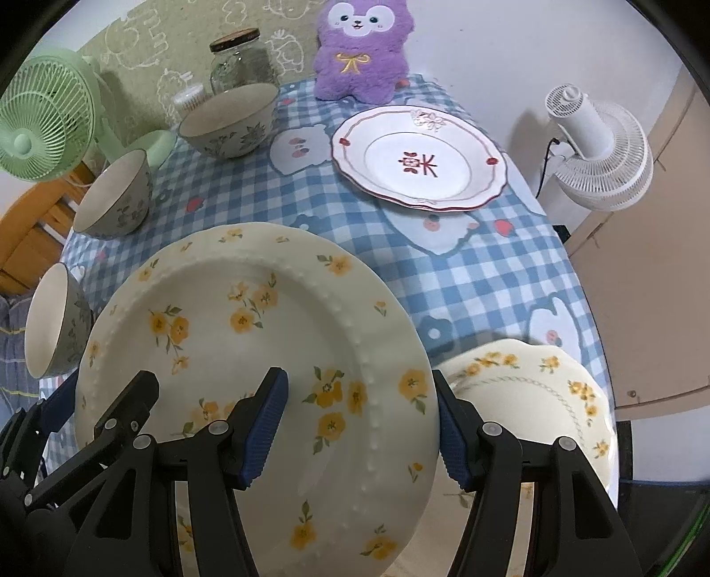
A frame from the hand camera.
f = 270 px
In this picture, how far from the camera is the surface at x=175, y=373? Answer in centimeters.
~13.1cm
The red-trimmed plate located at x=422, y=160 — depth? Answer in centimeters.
~25.8cm
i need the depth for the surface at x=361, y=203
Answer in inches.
~9.5in
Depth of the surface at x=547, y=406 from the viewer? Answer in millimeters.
~133mm
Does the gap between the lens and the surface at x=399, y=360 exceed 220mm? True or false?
false
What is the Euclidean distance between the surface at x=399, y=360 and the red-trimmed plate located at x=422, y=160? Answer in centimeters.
~24.2cm
